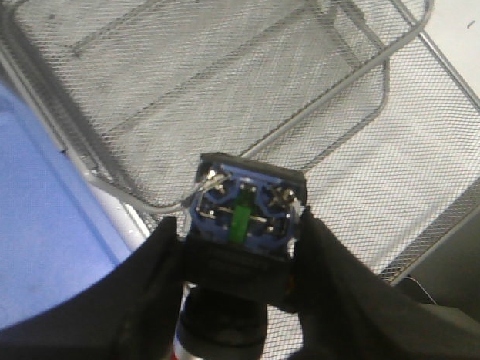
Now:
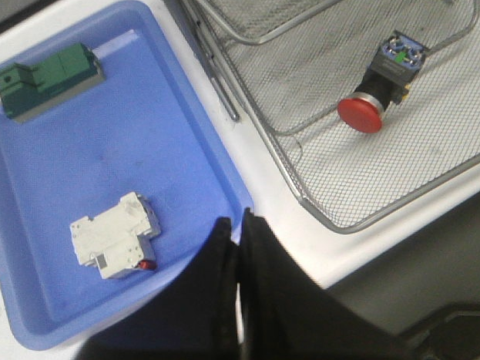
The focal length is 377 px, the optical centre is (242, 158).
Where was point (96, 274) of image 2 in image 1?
out of view
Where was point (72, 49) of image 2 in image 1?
out of view
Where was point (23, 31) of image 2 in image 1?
out of view
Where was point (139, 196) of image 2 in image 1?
hidden
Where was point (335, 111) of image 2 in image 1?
hidden
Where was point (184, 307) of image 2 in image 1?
on the gripper
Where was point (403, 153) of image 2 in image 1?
hidden
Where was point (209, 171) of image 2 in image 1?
hidden
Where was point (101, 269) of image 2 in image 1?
out of view
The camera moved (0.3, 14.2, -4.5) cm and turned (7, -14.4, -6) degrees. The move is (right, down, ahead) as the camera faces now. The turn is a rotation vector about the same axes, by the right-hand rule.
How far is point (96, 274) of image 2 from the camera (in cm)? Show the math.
Same point in image 1: out of view, so can't triangulate
Depth ≈ 39.2 cm
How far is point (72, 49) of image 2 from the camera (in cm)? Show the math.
Same point in image 1: out of view, so can't triangulate
Depth ≈ 45.2 cm
